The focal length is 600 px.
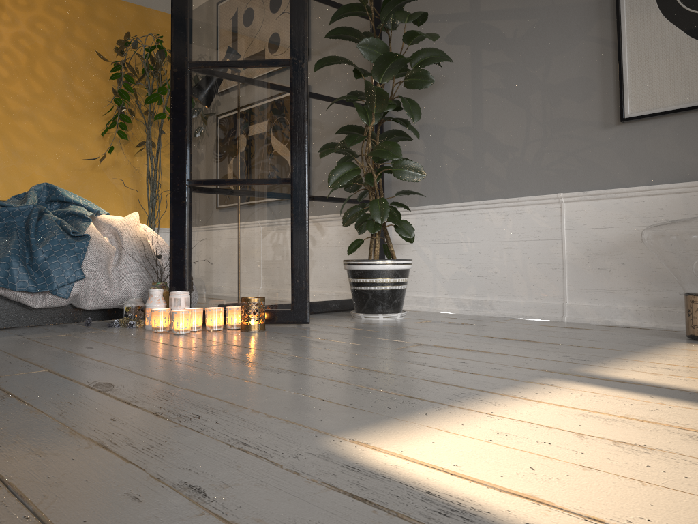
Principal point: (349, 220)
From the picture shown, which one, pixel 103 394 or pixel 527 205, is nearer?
pixel 103 394

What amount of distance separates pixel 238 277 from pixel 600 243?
164 cm

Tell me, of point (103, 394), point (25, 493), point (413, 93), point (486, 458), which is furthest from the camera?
point (413, 93)

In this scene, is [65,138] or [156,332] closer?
[156,332]

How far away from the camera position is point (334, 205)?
3453mm

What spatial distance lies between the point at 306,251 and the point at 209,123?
0.75m

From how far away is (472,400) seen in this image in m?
1.29

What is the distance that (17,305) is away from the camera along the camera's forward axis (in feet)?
9.08

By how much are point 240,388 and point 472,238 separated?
2.04m

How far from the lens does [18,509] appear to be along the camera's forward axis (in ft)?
2.48

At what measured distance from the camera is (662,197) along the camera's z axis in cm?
253

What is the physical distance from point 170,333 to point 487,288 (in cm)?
160

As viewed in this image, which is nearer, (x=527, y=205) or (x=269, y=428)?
(x=269, y=428)

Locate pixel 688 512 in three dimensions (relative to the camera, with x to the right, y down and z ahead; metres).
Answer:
(0.40, 0.35, 0.72)

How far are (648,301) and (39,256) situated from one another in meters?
2.68

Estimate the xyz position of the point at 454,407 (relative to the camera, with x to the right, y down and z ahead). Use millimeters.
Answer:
(215, 381, 1231)

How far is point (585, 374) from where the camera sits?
1.55m

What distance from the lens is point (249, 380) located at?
1.53 m

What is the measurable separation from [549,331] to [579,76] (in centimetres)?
121

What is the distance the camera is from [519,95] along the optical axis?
3048 mm

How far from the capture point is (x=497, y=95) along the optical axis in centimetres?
315

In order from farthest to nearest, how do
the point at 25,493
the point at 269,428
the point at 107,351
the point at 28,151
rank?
the point at 28,151
the point at 107,351
the point at 269,428
the point at 25,493

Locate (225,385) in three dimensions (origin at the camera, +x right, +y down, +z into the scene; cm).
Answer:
(-30, 40, 148)
